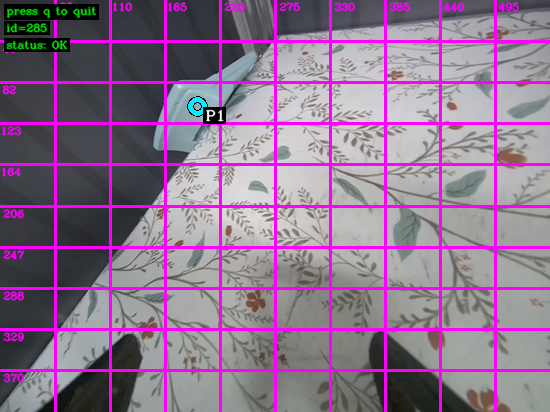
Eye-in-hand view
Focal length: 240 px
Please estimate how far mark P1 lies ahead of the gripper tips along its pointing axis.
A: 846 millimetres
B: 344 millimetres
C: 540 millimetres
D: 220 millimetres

D

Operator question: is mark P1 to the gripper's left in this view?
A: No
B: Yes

B

